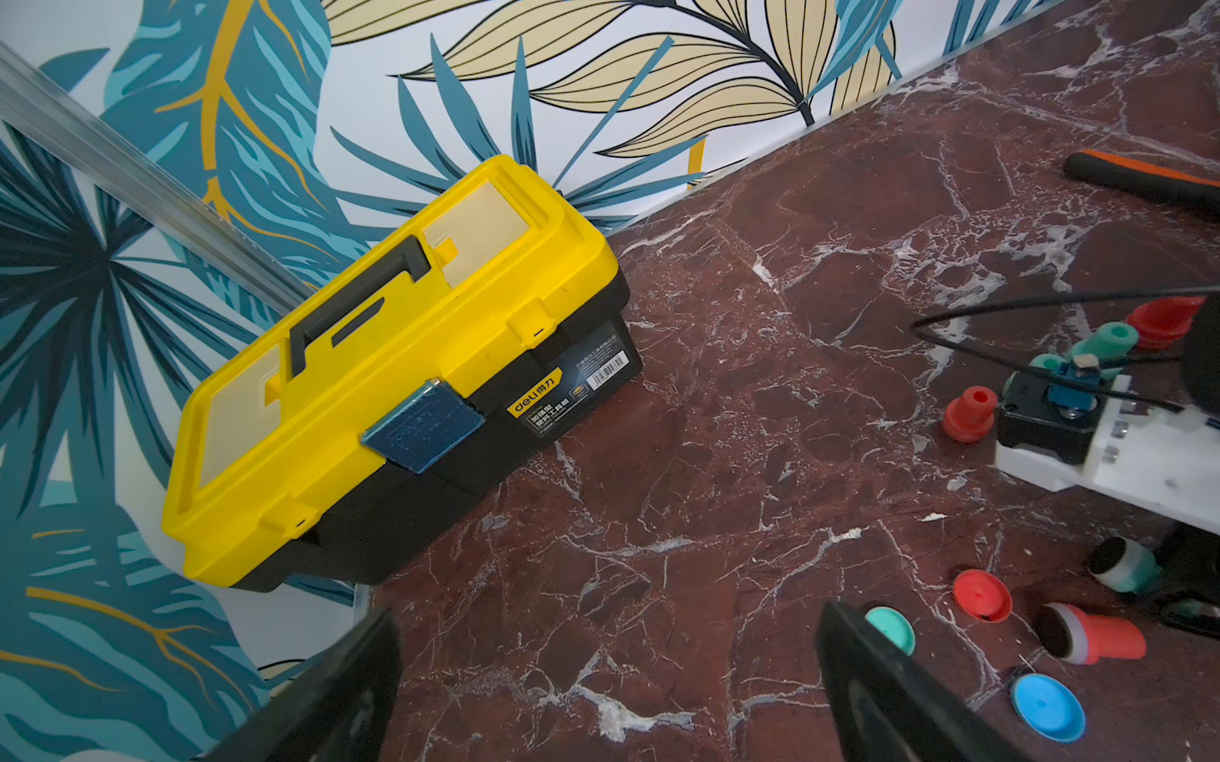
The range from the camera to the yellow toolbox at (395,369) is 28 cm.
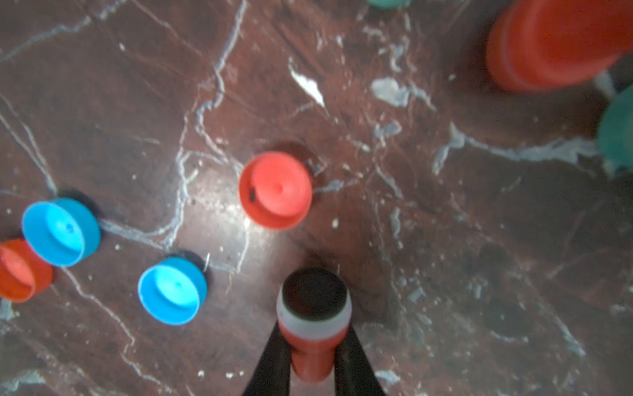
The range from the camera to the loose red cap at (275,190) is 8 cm.
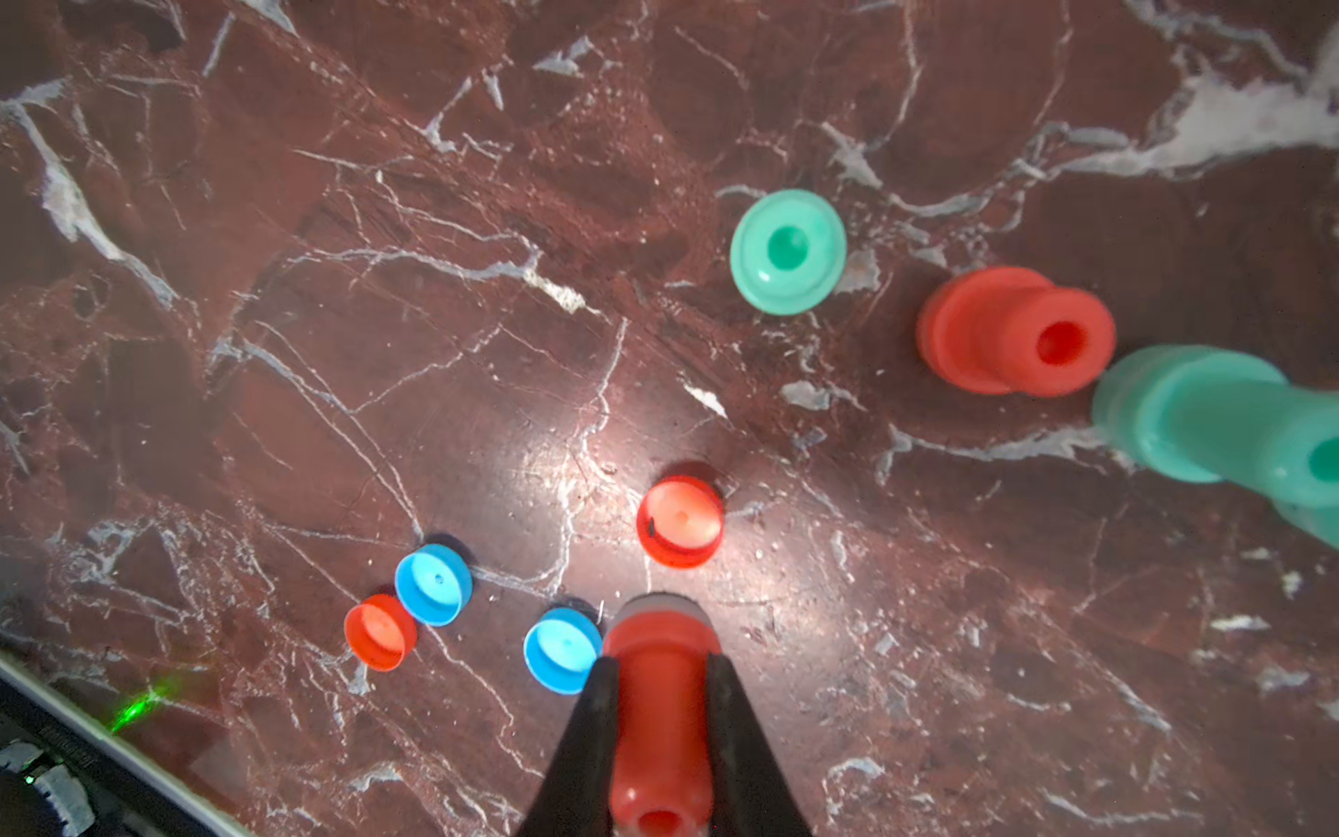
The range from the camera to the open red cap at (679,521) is 14 cm.
